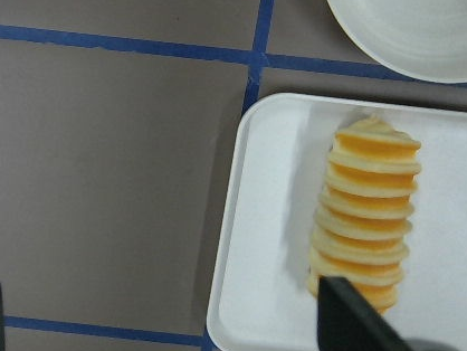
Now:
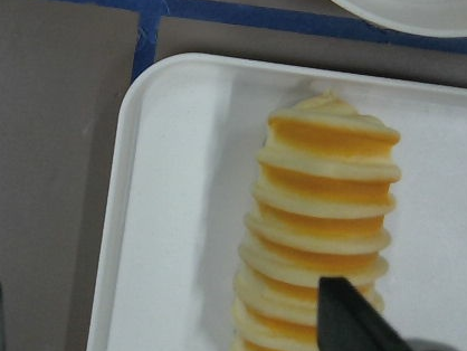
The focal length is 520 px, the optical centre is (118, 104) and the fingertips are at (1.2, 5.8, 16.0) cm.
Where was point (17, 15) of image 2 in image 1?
[169, 69]
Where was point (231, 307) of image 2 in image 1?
[308, 254]
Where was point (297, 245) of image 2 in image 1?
[354, 214]
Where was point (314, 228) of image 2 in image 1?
[365, 203]
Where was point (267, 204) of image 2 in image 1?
[334, 188]
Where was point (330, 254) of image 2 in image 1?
[375, 219]
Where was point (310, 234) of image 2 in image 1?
[362, 207]
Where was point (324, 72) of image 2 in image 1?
[371, 103]
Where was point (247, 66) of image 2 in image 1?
[320, 100]
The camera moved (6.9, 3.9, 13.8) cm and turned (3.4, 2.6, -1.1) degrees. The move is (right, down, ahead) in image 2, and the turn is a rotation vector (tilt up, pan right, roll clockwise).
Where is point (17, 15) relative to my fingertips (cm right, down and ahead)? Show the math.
Match in image 1: (169, 69)
Lens distortion: small
With the camera's turn undone = (169, 69) rotated by (-3.4, -2.6, 1.1) degrees = (146, 101)
Shift in x = 146 - 17 = 129 px
Pixels from centre = 146 - 118 = 28 px
Depth = (focal length * move right - pixels from centre * move ahead) / shift = (520 * 6.9 - 28 * 13.8) / 129 = (3588 - 386.4) / 129 = 3201.6 / 129 = 24.8 cm
Right of the camera = (x - centre x) * depth / focal length = (17 - 118) * 24.8 / 520 = -4.8 cm
Down from the camera = (y - centre y) * depth / focal length = (15 - 104) * 24.8 / 520 = -4.2 cm
From the fingertips = (right, down, depth) - fingertips = (-4.8, -4.2, 24.8) - (1.2, 5.8, 16.0) = (-6.0, -10.0, 8.8) cm
Between the fingers? no
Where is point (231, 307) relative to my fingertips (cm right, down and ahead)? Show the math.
Match in image 1: (308, 254)
Lens distortion: small
With the camera's turn undone = (308, 254) rotated by (-3.4, -2.6, 1.1) degrees = (282, 289)
Shift in x = 282 - 231 = 51 px
Pixels from centre = 282 - 118 = 164 px
Depth = (focal length * move right - pixels from centre * move ahead) / shift = (520 * 6.9 - 164 * 13.8) / 51 = (3588 - 2263.2) / 51 = 1324.8 / 51 = 26.0 cm
Right of the camera = (x - centre x) * depth / focal length = (231 - 118) * 26.0 / 520 = 5.7 cm
Down from the camera = (y - centre y) * depth / focal length = (307 - 104) * 26.0 / 520 = 10.2 cm
From the fingertips = (right, down, depth) - fingertips = (5.7, 10.2, 26.0) - (1.2, 5.8, 16.0) = (4.5, 4.4, 10.0) cm
Between the fingers? no
